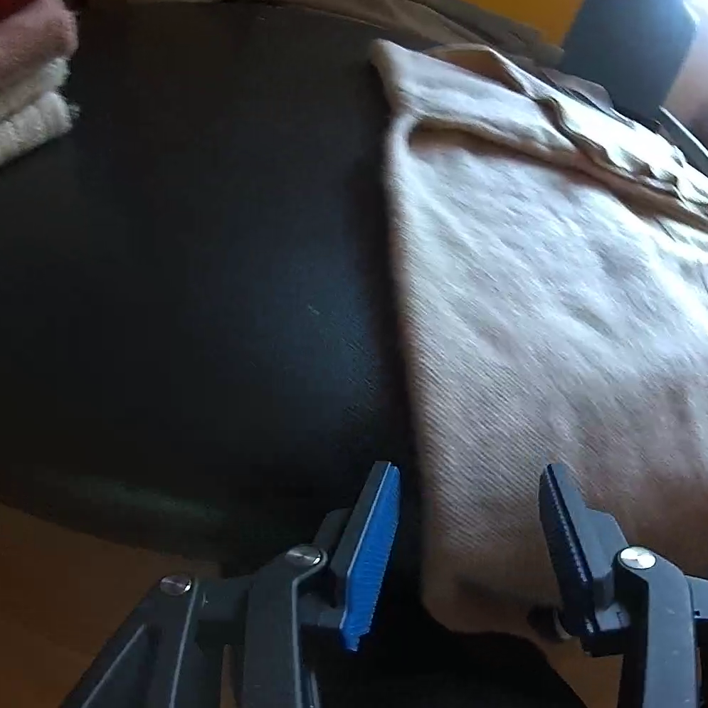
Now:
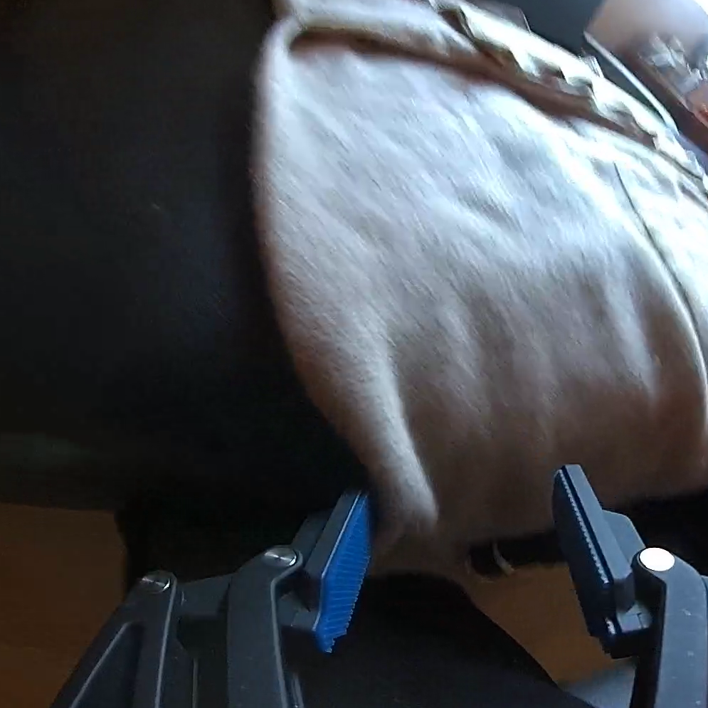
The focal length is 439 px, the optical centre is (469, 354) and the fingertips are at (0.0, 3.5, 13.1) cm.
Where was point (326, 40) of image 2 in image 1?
[439, 135]
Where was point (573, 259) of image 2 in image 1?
[662, 366]
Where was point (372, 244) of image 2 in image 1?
[496, 350]
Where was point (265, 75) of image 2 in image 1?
[393, 174]
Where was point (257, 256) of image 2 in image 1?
[402, 354]
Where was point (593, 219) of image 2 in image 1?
[679, 324]
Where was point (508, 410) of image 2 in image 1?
[599, 499]
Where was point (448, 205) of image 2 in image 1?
[558, 314]
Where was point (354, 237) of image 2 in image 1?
[481, 343]
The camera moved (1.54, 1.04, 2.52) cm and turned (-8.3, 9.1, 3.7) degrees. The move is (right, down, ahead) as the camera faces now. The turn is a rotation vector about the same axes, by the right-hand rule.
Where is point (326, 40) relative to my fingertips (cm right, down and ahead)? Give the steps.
Same point in image 1: (439, 135)
Lens distortion: too large to triangulate
Depth ≈ 18.6 cm
Right of the camera ≈ -7.9 cm
Down from the camera ≈ -17.2 cm
Offset = (right, down, depth) − fingertips = (-7.9, -17.2, 18.6) − (0.0, 3.5, 13.1) = (-7.9, -20.7, 5.5) cm
If I closed now, would that point be between the fingertips? no
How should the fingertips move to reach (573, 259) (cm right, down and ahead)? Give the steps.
Same point in image 1: (662, 366)
Lens distortion: too large to triangulate
Depth ≈ 17.4 cm
Right of the camera ≈ 4.3 cm
Down from the camera ≈ -3.9 cm
Offset = (right, down, depth) − fingertips = (4.3, -3.9, 17.4) − (0.0, 3.5, 13.1) = (4.3, -7.4, 4.3) cm
If I closed now, would that point be between the fingertips? no
